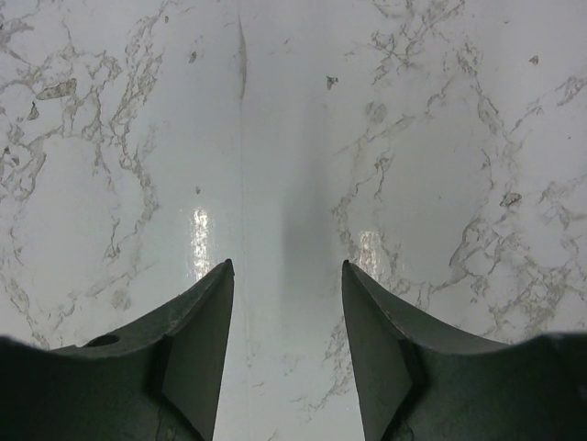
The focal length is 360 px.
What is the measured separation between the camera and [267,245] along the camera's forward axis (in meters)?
0.218

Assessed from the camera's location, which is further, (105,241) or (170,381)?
(105,241)

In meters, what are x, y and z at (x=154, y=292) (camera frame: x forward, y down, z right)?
(0.222, 0.044, -0.085)

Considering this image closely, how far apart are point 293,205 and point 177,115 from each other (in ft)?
0.291

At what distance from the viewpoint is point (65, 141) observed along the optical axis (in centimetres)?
21.9

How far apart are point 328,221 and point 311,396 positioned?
109 millimetres

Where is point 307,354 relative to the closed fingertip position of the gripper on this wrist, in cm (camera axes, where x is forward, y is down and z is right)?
(7.2, 6.1, 1.2)

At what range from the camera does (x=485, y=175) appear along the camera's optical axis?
21.2 centimetres

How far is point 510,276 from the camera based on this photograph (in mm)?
214

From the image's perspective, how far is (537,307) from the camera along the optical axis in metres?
0.215

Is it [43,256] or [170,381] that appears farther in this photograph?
[43,256]

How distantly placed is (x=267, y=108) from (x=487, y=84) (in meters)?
0.131

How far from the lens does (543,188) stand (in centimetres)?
21.1

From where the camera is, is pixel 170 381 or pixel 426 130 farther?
pixel 426 130

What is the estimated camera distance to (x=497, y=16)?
20.7 cm

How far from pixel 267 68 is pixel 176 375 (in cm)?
18.5

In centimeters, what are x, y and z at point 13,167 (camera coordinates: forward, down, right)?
(22.1, -3.3, -17.4)

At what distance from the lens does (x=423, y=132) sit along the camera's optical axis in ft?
0.695

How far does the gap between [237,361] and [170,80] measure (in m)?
0.177

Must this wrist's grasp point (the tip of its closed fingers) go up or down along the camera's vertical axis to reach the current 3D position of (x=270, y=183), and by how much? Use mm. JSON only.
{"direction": "up", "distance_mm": 44}

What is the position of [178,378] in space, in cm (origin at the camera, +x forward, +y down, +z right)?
(7.7, 3.4, -2.4)

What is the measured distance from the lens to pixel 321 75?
0.696 ft

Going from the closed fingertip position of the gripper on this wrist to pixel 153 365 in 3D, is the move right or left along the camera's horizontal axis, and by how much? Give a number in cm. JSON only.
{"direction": "left", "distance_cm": 2.3}

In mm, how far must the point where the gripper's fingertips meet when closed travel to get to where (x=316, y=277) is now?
73

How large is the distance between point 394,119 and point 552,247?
0.400ft
